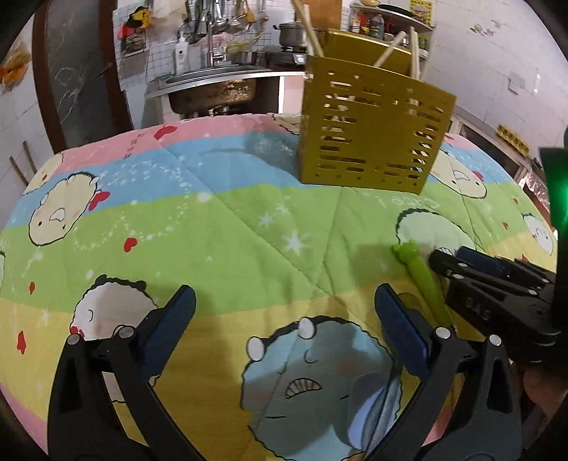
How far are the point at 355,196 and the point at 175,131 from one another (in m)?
0.281

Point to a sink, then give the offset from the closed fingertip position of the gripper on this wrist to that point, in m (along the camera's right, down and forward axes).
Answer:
(212, 88), offset (-0.321, -0.654, 0.683)

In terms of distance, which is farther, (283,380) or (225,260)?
(225,260)

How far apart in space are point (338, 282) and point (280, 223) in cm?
6.7

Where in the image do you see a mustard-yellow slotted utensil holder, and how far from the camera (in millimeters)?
(373, 131), 180 millimeters

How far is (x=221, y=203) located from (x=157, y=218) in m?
0.063

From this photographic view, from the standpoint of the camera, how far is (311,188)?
21.7cm

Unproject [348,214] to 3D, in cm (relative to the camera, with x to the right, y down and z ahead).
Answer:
(5.8, -1.1, 19.3)

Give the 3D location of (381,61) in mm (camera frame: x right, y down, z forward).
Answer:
(108, -184, 176)

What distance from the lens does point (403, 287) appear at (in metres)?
0.143

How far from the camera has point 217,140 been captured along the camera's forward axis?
0.268 meters

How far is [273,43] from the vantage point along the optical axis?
1.123 metres

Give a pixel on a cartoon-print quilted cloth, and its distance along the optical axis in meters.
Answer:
(212,227), 0.174 meters

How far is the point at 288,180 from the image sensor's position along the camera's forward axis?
0.223 metres

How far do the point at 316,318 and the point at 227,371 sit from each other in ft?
0.213

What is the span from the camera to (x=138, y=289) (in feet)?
0.431

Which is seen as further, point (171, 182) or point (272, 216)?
point (171, 182)

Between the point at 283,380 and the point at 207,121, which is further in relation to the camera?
the point at 207,121

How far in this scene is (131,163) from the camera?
237mm

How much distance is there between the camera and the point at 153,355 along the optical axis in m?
0.061
